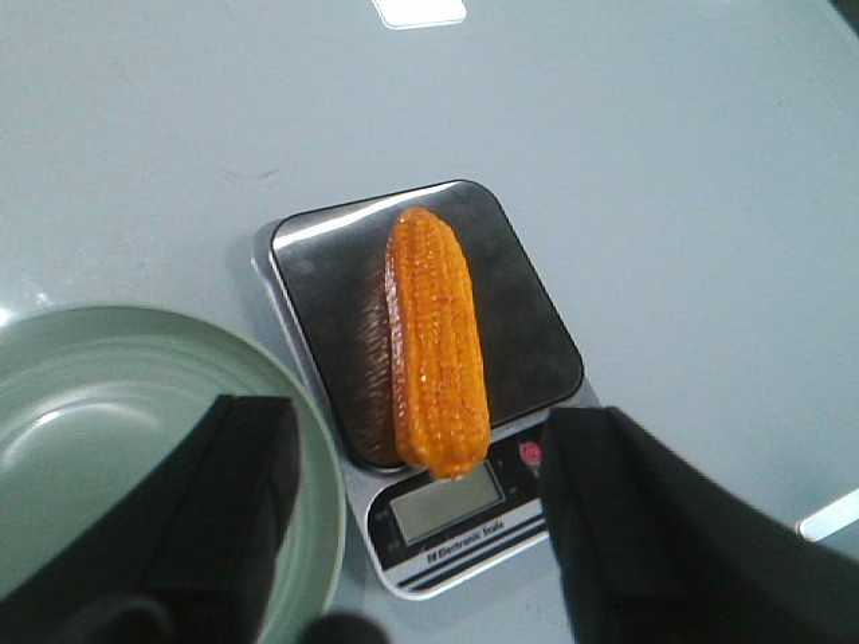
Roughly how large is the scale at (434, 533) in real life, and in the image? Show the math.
Actual size ≈ 19.3 cm
Edges: (374, 199), (513, 554)
Size in pixels = √((513 − 374)² + (554 − 199)²) = 381 px
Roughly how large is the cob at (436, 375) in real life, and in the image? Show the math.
Actual size ≈ 13.1 cm
Edges: (420, 209), (447, 478)
Size in pixels = √((447 − 420)² + (478 − 209)²) = 270 px
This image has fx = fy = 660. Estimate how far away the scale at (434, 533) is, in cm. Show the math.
Depth = focal length × actual size ÷ size in pixels = 660 × 19.3 ÷ 381 = 33.4 cm
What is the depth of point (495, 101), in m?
0.476
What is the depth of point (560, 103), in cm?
49.4
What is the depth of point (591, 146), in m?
0.483
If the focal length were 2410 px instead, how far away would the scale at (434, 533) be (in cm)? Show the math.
Depth = focal length × actual size ÷ size in pixels = 2410 × 19.3 ÷ 381 = 122.1 cm
